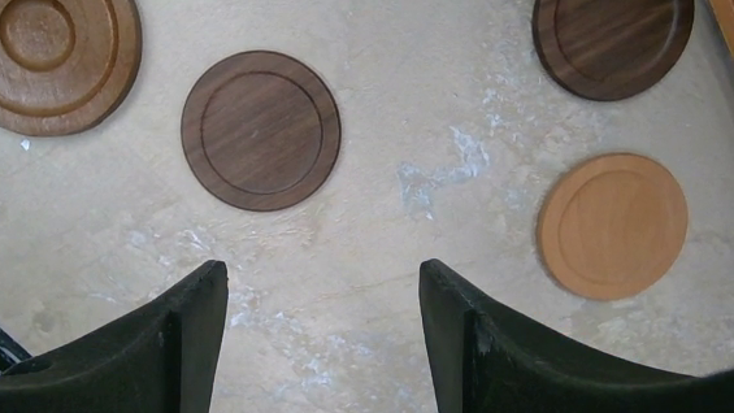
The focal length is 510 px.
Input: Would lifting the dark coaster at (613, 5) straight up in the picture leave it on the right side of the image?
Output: yes
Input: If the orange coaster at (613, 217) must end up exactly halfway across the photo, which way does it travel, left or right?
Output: left
